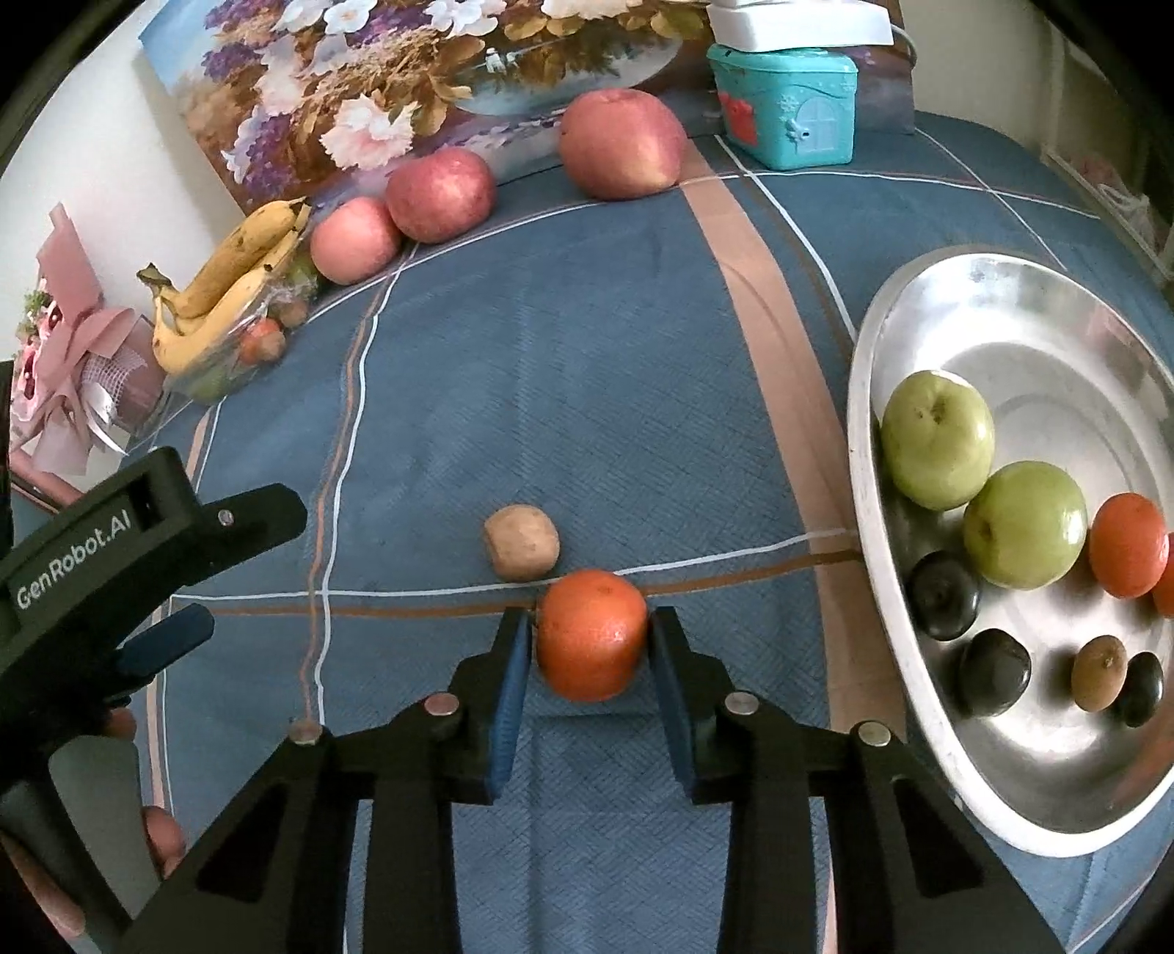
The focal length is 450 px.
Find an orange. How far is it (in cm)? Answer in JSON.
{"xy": [593, 617], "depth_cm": 11.3}
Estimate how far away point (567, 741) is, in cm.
12.7
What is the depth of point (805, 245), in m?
0.168
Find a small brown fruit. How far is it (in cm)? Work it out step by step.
Pixel: (519, 534)
Opposite edges: (512, 505), (533, 580)
Apparent size = √((533 - 512)² + (580 - 505)²) = 78 px
Actual size ≈ 2.5 cm
Distance from the camera = focal length · actual size / apparent size = 450 · 2.5 / 78 = 14.4 cm
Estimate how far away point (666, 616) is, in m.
0.113
